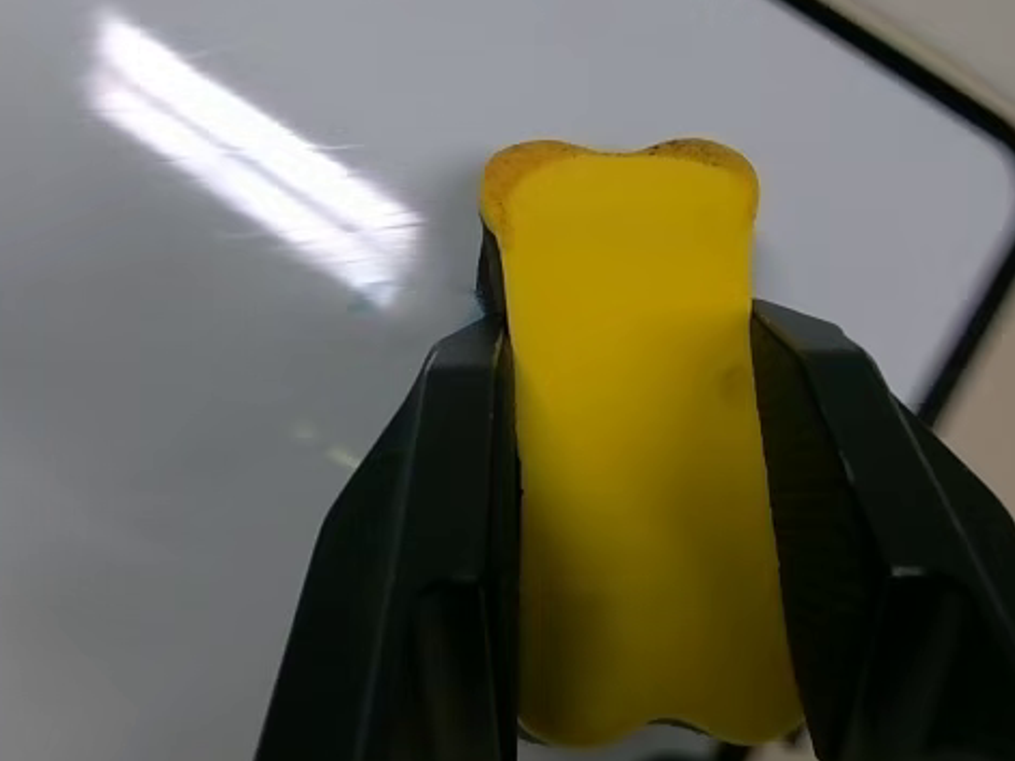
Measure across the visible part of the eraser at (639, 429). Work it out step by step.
Real span: about 6.2 cm
Edges: (619, 154), (661, 721)
Span in the image = sqrt((661 - 619)^2 + (721 - 154)^2) = 569 px
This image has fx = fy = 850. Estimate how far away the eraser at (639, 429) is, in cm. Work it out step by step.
Depth = focal length * real span / span in the image = 850 * 6.2 / 569 = 9.3 cm
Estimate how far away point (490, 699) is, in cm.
6.5
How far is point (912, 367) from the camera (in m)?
0.12
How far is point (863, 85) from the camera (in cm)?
13.4
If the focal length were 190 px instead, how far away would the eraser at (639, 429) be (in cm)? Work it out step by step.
Depth = focal length * real span / span in the image = 190 * 6.2 / 569 = 2.1 cm
